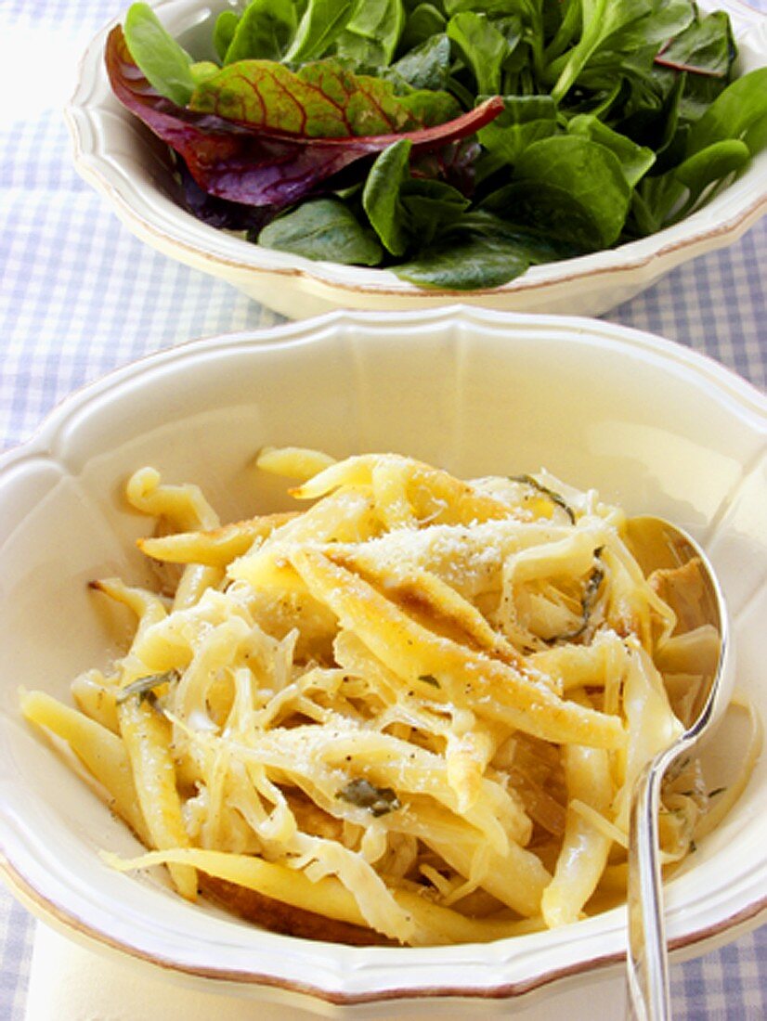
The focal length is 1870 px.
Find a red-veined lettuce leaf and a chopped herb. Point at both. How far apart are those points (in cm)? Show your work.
Red-veined lettuce leaf: pixel (262, 148), depth ≈ 52.8 cm
Chopped herb: pixel (585, 601), depth ≈ 37.5 cm
Offset in the image plane ≈ 14.2 cm
Depth offset = 52.8 − 37.5 = 15.3 cm
Straight-line distance = √(offset in the image plane² + depth offset²) = √(14.2² + 15.3²) = 20.9 cm
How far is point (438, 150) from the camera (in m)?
0.52
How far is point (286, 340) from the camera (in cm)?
41.1
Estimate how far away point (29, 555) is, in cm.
37.2
